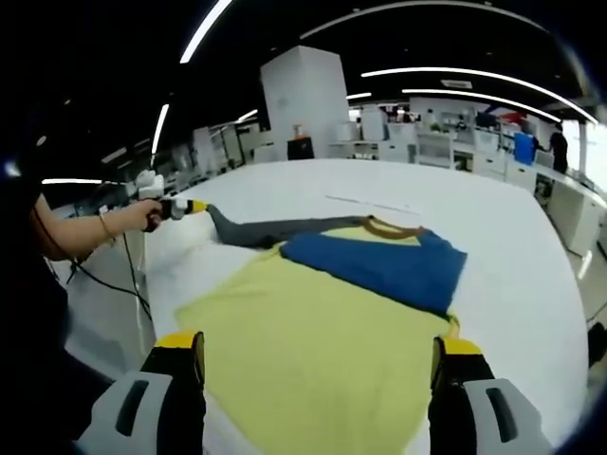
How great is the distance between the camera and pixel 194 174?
14.259 feet

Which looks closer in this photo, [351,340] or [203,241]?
[351,340]

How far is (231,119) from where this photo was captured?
14.151 ft

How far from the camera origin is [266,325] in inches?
9.51

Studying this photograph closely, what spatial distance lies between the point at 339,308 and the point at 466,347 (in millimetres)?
187

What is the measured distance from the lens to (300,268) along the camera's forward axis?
1.089 ft

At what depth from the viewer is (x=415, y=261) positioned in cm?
29.2

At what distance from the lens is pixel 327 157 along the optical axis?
116.58 inches

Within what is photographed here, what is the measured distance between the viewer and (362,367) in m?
0.175

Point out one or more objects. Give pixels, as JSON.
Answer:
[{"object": "white table", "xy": [531, 284]}]

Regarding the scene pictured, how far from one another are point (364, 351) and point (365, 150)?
3.075m

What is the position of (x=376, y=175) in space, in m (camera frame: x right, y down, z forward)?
(0.249, -0.279, 0.764)

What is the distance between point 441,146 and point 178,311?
7.896ft

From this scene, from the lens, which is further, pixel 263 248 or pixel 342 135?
pixel 342 135

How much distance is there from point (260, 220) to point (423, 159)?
83.47 inches

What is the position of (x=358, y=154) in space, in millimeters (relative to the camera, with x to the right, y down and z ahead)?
(673, -1396, 2884)

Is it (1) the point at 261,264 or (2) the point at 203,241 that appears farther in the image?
(2) the point at 203,241

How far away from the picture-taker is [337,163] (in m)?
1.124
